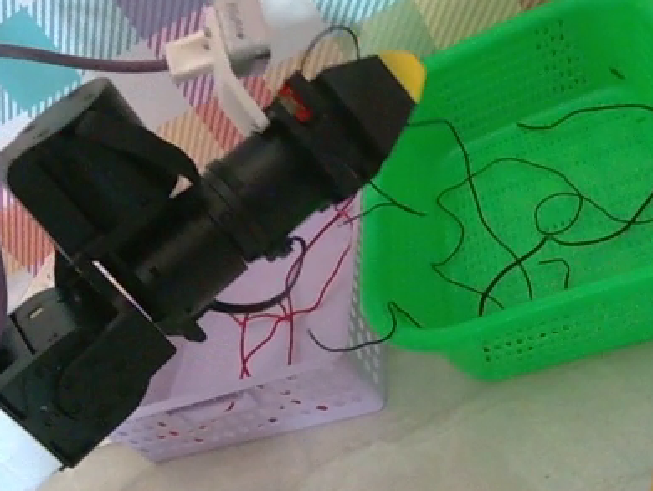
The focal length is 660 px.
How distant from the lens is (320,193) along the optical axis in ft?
1.15

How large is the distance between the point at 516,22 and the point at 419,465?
0.42m

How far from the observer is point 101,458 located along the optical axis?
0.63 m

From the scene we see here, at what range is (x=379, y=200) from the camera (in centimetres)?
53.4

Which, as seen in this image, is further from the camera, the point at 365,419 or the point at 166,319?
the point at 365,419

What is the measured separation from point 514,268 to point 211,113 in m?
0.38

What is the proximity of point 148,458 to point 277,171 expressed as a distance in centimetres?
36.0

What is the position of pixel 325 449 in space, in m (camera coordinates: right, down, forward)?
(-0.001, 0.156, 0.505)

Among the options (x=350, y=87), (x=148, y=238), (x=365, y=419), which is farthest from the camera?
(x=365, y=419)

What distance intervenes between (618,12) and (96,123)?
492 millimetres

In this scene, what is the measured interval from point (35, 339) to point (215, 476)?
286 millimetres

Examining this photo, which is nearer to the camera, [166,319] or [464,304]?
[166,319]

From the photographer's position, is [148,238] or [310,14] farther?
[310,14]

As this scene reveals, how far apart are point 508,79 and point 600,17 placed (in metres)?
0.10

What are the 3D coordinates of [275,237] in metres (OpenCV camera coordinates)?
(-0.027, -0.005, 0.347)

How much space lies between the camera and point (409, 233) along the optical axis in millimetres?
551

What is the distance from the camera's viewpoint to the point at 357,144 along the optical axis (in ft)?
1.14

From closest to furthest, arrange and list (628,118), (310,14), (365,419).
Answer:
(365,419) → (628,118) → (310,14)

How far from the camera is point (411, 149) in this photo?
0.66m

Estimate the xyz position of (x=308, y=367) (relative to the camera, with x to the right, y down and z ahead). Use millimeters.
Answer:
(-12, 85, 458)

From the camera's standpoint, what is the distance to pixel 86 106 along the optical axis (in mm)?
287

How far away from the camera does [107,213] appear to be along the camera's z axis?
0.973ft

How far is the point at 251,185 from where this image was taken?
33.4 cm
